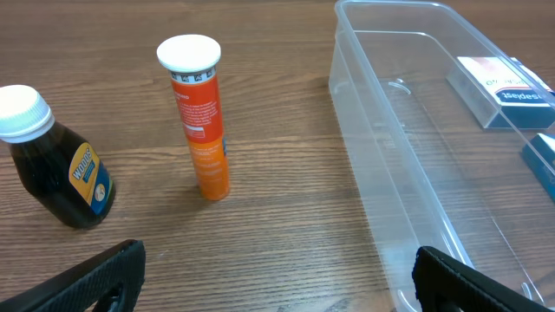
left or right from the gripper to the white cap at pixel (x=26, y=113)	left
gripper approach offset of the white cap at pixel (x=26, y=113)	8.0cm
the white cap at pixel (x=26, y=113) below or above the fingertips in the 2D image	above
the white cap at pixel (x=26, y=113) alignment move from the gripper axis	left by 14.0cm, up by 2.6cm
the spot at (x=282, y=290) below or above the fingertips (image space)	below
